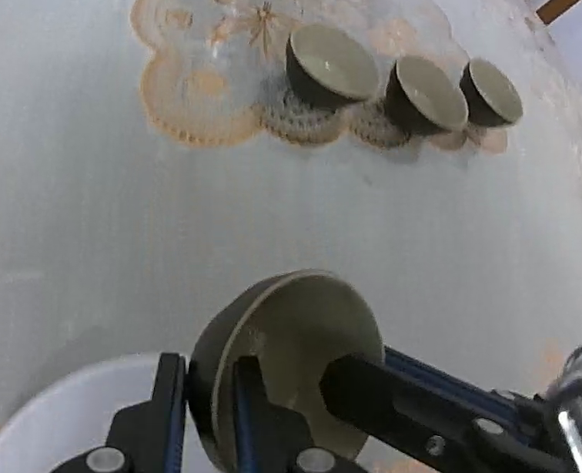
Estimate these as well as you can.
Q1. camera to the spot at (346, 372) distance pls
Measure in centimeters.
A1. 12

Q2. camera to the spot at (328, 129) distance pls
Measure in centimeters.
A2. 28

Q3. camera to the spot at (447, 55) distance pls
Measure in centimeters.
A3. 38

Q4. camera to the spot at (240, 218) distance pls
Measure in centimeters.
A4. 23

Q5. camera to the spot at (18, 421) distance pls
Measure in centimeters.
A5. 13

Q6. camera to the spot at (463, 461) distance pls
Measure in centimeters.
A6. 9

